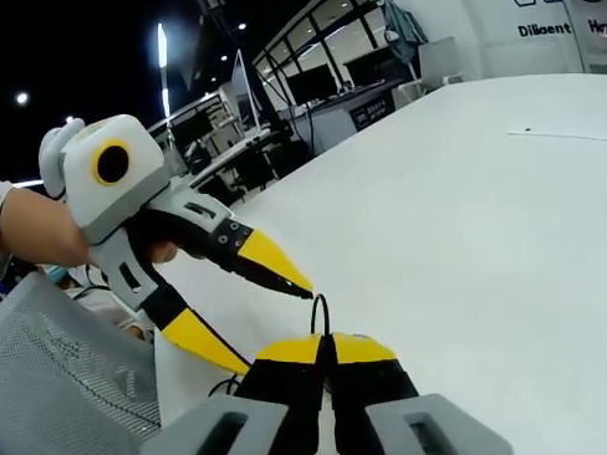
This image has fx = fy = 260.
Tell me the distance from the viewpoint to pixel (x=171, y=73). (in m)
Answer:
3.24
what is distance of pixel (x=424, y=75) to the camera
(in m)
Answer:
1.82
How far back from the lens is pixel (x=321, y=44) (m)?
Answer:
3.32
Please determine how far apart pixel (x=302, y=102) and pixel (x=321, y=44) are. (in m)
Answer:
1.77
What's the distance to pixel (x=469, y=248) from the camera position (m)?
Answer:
0.19
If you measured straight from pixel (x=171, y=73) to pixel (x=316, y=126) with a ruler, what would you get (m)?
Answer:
2.87
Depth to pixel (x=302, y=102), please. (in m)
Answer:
2.47
